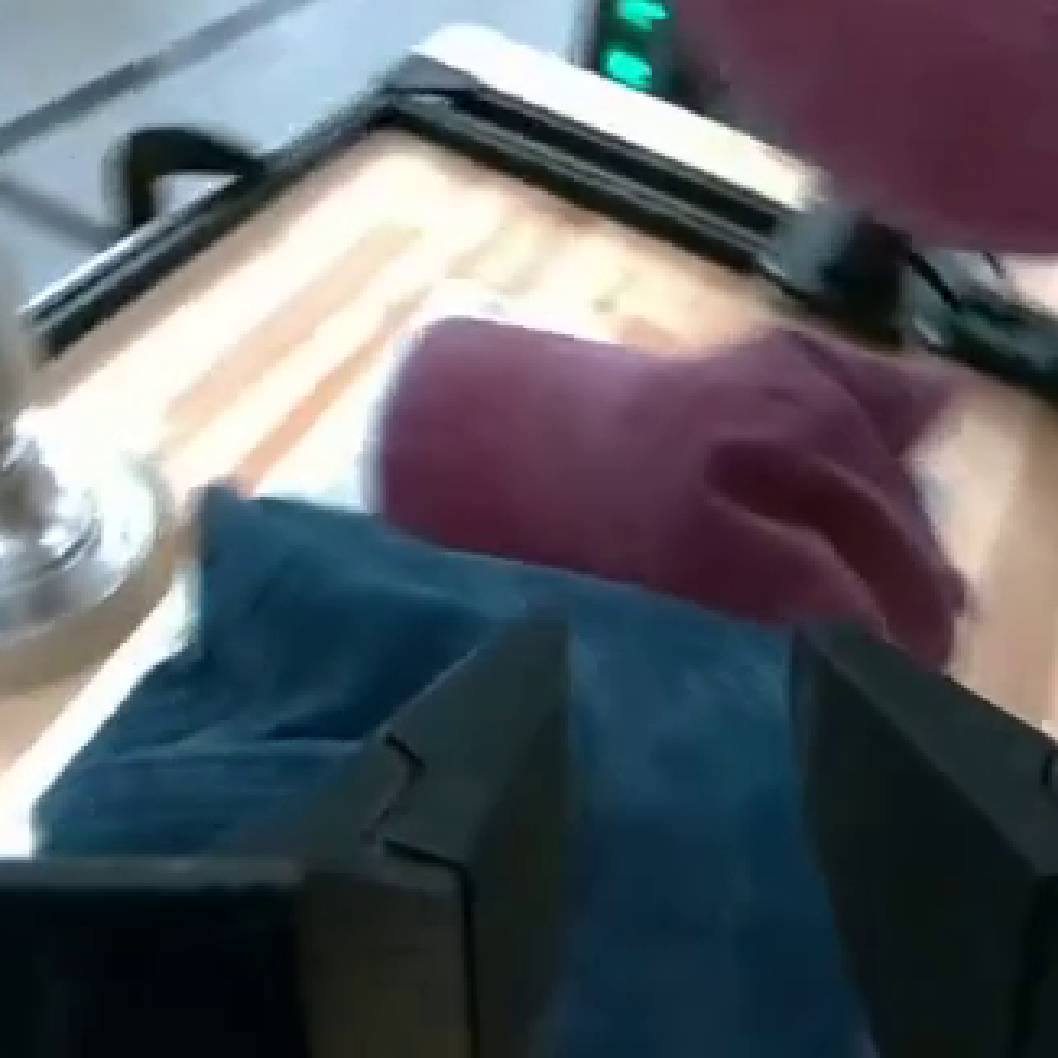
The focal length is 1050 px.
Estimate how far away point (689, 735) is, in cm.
25.3
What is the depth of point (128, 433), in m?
0.55
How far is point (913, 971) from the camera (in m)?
0.08
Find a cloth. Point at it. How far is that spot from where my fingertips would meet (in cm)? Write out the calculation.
Where the fingertips would meet: at (680, 668), depth: about 11.0 cm
Cloth: at (699, 478), depth: about 30.9 cm
Forward = object depth - fingertip depth = 30.9 - 11.0 = 19.9 cm
Right of the fingertips: about 2.4 cm
Down from the fingertips: about -2.1 cm
Distance = sqrt(forward^2 + right^2 + down^2) = sqrt(19.9^2 + 2.4^2 + (-2.1)^2) = 20.2 cm
